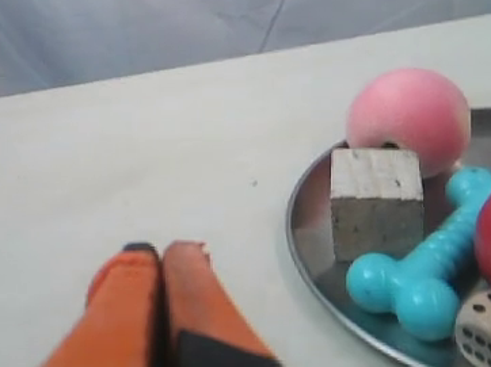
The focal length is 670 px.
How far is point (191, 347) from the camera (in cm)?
8.2
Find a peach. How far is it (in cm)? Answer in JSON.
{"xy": [413, 109], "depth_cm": 42.8}
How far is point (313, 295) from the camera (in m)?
0.384
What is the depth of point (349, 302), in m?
0.367
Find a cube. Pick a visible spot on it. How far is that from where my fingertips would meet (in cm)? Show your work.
Where the fingertips would meet: at (165, 289), depth ≈ 12.0 cm
Cube: at (377, 188), depth ≈ 38.0 cm
Ahead = object depth − fingertip depth = 38.0 − 12.0 = 26.0 cm
Right of the fingertips ≈ 12.4 cm
Down from the fingertips ≈ 1.2 cm
Distance = √(ahead² + right² + down²) = √(26.0² + 12.4² + 1.2²) = 28.8 cm
